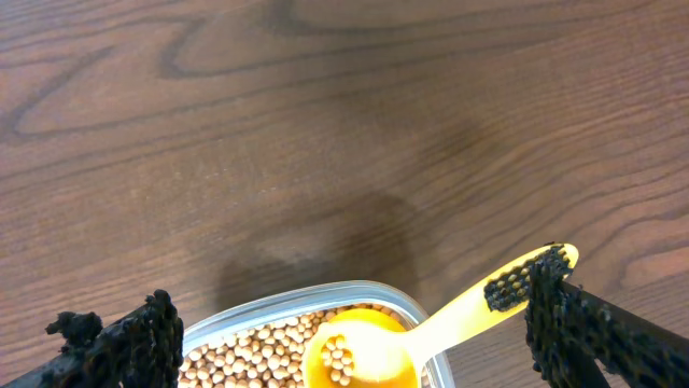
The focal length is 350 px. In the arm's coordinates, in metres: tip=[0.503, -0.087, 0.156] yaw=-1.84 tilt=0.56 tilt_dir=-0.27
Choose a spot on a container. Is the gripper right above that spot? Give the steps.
Container: at (324, 296)
Where the gripper would land: (342, 281)
Error right in the image: about -0.009 m
Error up in the image: about -0.008 m
Image right, in the arm's axes = (cos(yaw), sin(yaw)) = (cos(-1.84), sin(-1.84)) = (-0.266, -0.964)
Image up, in the arm's axes = (-sin(yaw), cos(yaw)) = (0.964, -0.266)
Move = error right * image right + error up * image up = -0.009 * (-0.266, -0.964) + (-0.008) * (0.964, -0.266) = (-0.005, 0.011) m
Goal = tip + move = (0.503, -0.087) + (-0.005, 0.011) = (0.498, -0.076) m
Distance to move = sqrt((-0.005)^2 + 0.011^2) = 0.012 m
Lined up (within 0.02 m)? 0.012 < 0.02, so yes
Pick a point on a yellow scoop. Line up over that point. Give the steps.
Yellow scoop: at (391, 350)
Where the gripper would land: (342, 281)
Error right in the image: about 0.025 m
Error up in the image: about -0.035 m
Image right, in the arm's axes = (cos(yaw), sin(yaw)) = (cos(-1.84), sin(-1.84)) = (-0.266, -0.964)
Image up, in the arm's axes = (-sin(yaw), cos(yaw)) = (0.964, -0.266)
Move = error right * image right + error up * image up = 0.025 * (-0.266, -0.964) + (-0.035) * (0.964, -0.266) = (-0.040, -0.015) m
Goal = tip + move = (0.503, -0.087) + (-0.040, -0.015) = (0.463, -0.102) m
Distance to move = sqrt((-0.040)^2 + (-0.015)^2) = 0.043 m
Lined up before the move (within 0.02 m)? 0.043 >= 0.02, so no
